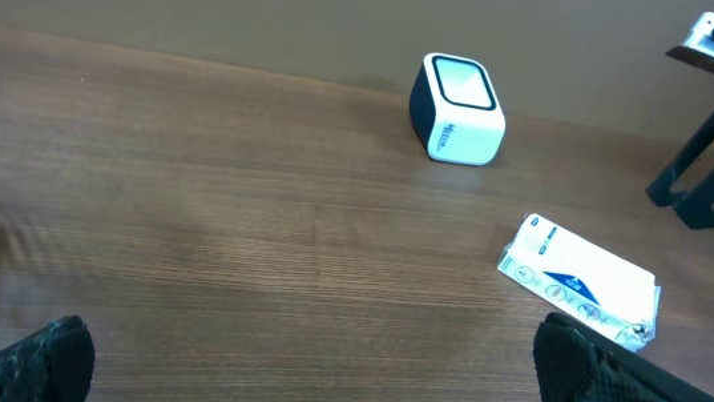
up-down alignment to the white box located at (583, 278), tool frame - 15.0 cm down
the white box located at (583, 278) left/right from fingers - 21.9 cm right
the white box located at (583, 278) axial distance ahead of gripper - 21.1 cm
